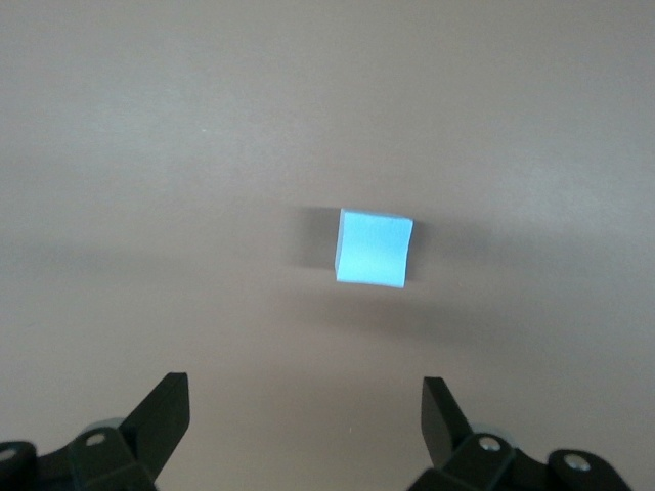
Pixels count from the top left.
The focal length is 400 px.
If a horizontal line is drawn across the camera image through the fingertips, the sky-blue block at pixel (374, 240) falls above it.
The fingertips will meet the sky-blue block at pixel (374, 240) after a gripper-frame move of 0.047 m right, 0.054 m up and 0.180 m forward.
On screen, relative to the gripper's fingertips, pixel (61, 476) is lower.
